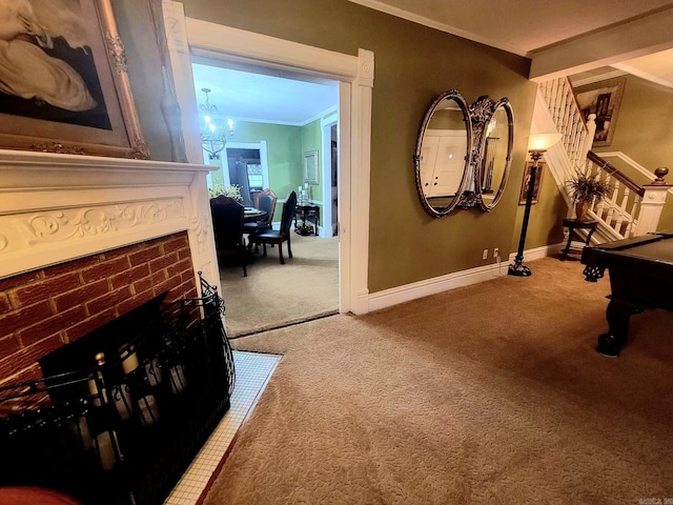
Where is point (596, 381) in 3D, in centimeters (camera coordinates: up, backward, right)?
(-82, -169, 165)

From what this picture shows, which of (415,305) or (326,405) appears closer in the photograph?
(326,405)

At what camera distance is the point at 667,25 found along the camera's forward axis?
2102mm

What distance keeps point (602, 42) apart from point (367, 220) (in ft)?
8.75

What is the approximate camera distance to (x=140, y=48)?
4.43 ft

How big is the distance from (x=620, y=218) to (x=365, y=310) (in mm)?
4213

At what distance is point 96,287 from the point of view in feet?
3.62

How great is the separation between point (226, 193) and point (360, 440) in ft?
14.4

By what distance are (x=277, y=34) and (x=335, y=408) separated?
238 cm

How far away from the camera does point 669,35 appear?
2104 millimetres

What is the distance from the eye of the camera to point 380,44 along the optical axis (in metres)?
2.11

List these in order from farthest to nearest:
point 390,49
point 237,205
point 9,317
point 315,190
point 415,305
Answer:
1. point 315,190
2. point 237,205
3. point 415,305
4. point 390,49
5. point 9,317

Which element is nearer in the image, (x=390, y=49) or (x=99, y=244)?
(x=99, y=244)

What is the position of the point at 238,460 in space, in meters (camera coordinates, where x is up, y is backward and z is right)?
(-0.98, -1.25, -0.46)

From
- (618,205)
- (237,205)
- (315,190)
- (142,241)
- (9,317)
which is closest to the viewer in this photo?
(9,317)

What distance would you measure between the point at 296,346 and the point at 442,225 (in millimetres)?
1947

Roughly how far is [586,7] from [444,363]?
2.93 m

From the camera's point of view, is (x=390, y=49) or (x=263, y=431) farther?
(x=390, y=49)

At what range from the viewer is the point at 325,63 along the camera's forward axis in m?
1.91

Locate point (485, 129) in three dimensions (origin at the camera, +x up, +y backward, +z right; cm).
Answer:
(128, -277, 155)

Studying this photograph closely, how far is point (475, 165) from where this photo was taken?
2826mm

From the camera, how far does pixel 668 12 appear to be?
6.81 ft

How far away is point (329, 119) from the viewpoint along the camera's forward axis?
5223mm
